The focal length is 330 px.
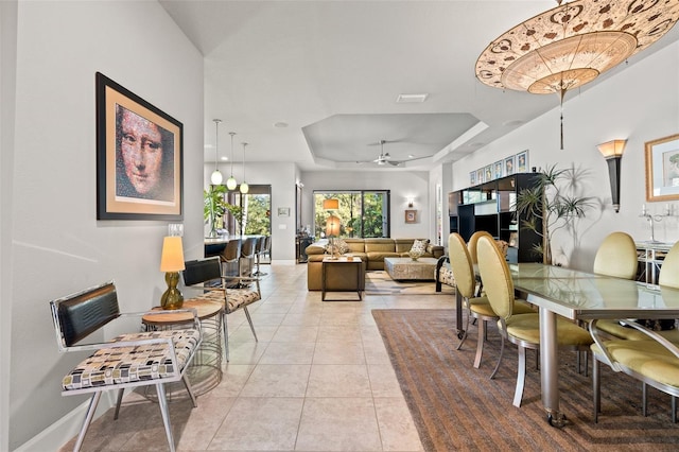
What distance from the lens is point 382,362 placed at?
2777 millimetres

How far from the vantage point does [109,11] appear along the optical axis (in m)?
2.10

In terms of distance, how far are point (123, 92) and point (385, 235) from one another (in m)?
9.84

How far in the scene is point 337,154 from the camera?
31.0 feet

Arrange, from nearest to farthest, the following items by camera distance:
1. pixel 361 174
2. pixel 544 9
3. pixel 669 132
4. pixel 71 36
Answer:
1. pixel 71 36
2. pixel 544 9
3. pixel 669 132
4. pixel 361 174

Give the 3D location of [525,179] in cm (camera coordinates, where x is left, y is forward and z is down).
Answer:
(-295, 519, -73)

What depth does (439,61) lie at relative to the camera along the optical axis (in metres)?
3.54

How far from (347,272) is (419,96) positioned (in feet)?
9.32

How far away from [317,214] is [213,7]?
886 centimetres

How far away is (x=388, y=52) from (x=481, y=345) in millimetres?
2923

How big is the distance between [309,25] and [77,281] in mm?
2658

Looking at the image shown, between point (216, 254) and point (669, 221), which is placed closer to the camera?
point (669, 221)

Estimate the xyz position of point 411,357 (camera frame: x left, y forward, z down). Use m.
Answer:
(-0.63, 2.88, 1.15)

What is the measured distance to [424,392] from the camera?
2.27 m

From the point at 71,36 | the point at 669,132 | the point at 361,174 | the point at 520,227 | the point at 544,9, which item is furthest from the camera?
the point at 361,174

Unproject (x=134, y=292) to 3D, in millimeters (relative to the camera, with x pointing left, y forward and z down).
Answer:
(1486, 2367, 480)

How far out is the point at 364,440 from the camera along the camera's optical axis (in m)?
1.75

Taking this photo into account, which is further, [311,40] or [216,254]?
[216,254]

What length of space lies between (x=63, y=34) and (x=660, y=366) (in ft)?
11.2

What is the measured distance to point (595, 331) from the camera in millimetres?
1742

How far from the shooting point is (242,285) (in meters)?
6.14

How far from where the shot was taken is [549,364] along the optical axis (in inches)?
74.4

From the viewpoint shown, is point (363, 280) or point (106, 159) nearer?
point (106, 159)
